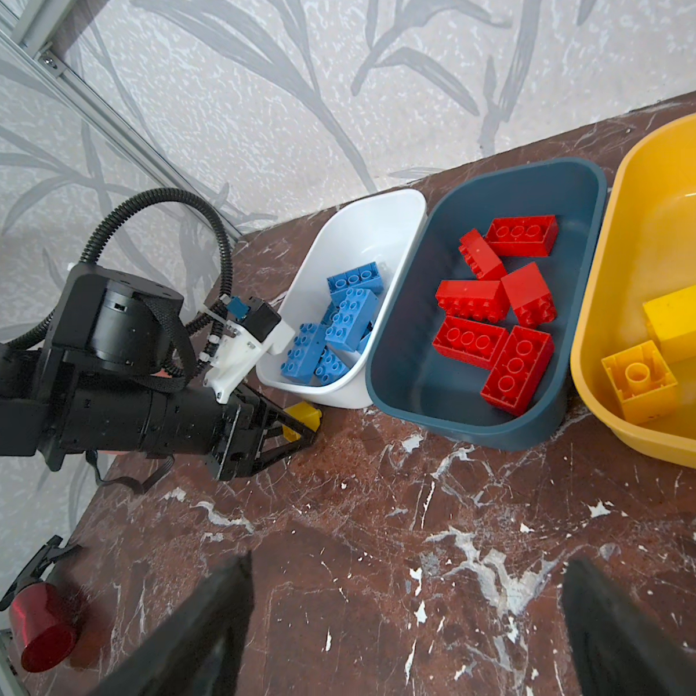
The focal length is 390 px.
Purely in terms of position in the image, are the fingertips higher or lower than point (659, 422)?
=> lower
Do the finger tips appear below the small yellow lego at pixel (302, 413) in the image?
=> yes
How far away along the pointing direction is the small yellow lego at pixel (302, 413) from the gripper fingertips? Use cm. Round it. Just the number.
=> 28
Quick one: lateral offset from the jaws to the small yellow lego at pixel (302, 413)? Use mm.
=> 110 to the left
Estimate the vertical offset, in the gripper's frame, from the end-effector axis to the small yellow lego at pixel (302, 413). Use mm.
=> 156 down
